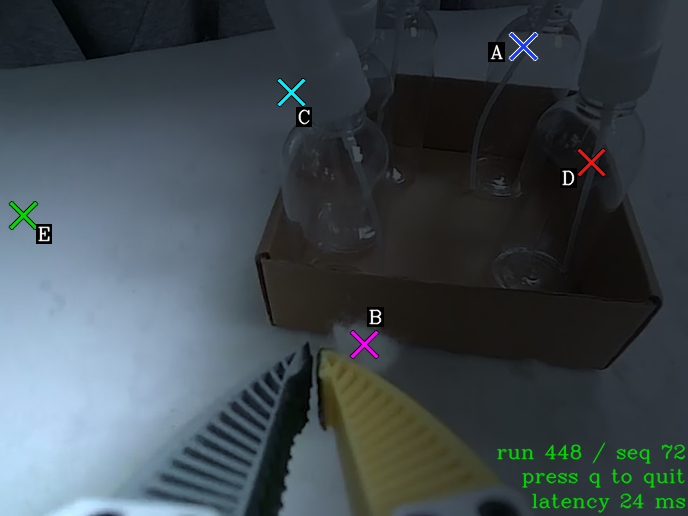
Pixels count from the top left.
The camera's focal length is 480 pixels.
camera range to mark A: 23.9 cm
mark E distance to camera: 28.1 cm
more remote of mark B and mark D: Mark B
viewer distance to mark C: 37.2 cm
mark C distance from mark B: 23.1 cm
